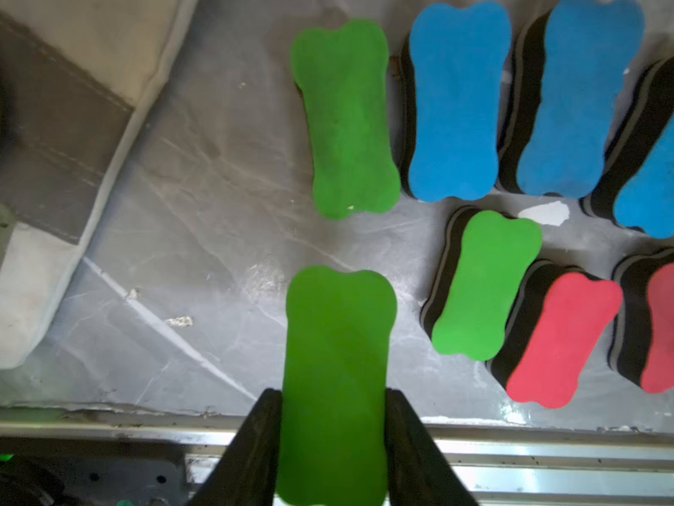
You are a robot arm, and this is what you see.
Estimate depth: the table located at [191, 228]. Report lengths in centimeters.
about 14.3 cm
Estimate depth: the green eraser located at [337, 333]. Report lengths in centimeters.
about 8.8 cm
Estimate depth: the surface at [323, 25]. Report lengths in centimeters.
about 12.3 cm
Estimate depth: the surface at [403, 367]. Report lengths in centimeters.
about 17.1 cm
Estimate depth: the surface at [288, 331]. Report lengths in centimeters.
about 8.9 cm
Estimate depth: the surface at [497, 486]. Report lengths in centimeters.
about 19.6 cm
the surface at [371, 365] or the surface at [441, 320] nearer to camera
the surface at [371, 365]
